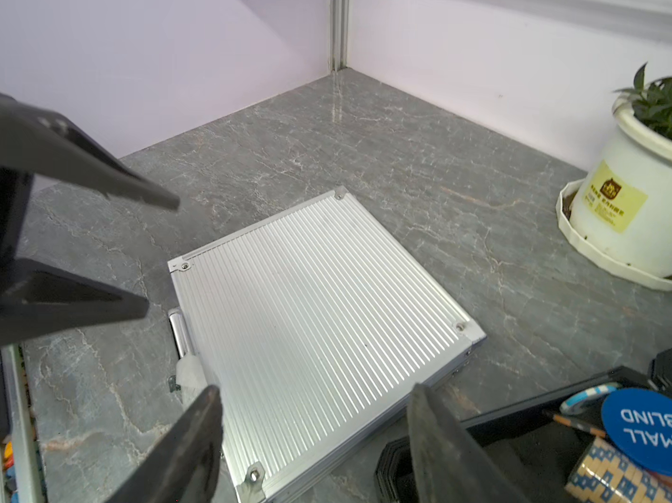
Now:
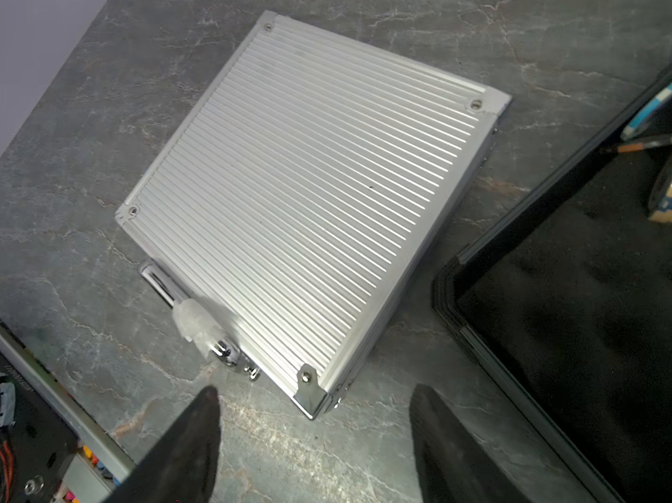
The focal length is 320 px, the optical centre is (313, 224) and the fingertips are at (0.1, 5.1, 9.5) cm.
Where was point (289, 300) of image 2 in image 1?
[268, 400]
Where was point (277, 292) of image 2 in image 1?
[261, 389]
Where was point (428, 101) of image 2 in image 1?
[427, 306]
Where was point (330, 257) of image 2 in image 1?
[315, 383]
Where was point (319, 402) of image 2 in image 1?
out of view
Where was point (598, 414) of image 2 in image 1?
out of view
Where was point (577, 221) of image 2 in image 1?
[511, 460]
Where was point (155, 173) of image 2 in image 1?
[215, 249]
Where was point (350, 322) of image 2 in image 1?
[308, 445]
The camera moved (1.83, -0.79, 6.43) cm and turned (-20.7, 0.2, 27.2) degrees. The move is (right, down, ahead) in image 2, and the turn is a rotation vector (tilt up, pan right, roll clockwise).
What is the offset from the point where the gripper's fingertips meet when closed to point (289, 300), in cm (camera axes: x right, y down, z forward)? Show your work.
Match in image 1: (268, 400)
Lens distortion: small, but non-square pixels can throw off triangulation
Depth ≈ 18.5 cm
Right of the camera ≈ -1.4 cm
Down from the camera ≈ 4.1 cm
From the fingertips = (right, down, depth) - fingertips = (-1.4, 4.1, 18.5) - (0.1, 5.1, 9.5) = (-1.5, -1.0, 9.0) cm
Between the fingers? no
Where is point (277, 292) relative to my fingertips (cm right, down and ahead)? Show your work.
Match in image 1: (261, 389)
Lens distortion: small, but non-square pixels can throw off triangulation
Depth ≈ 18.9 cm
Right of the camera ≈ -2.1 cm
Down from the camera ≈ 3.7 cm
From the fingertips = (right, down, depth) - fingertips = (-2.1, 3.7, 18.9) - (0.1, 5.1, 9.5) = (-2.2, -1.4, 9.4) cm
Between the fingers? no
